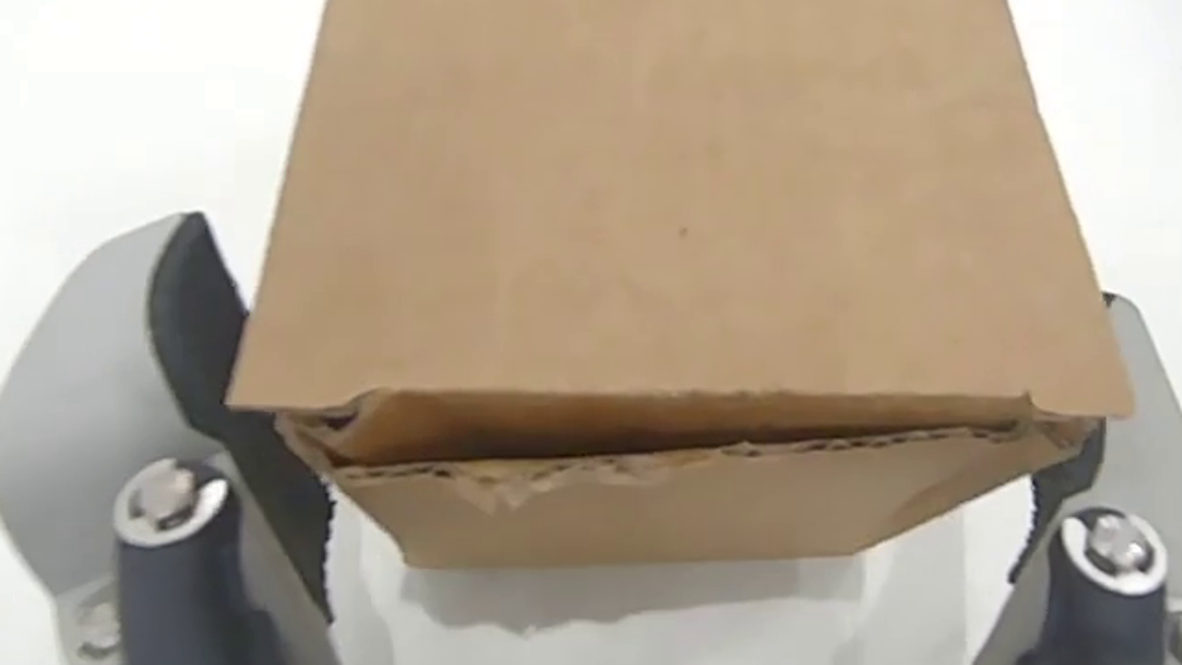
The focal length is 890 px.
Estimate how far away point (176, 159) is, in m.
0.18
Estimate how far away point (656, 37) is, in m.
0.10
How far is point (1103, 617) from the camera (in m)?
0.08
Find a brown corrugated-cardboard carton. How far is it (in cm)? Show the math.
Position in the image: (673, 218)
Edges: (283, 188), (1080, 233)
Size in the image = sqrt((1080 - 283)^2 + (233 - 188)^2) = 798 px
Actual size: about 7.9 cm
Depth = focal length * actual size / size in the image = 890 * 7.9 / 798 = 8.8 cm
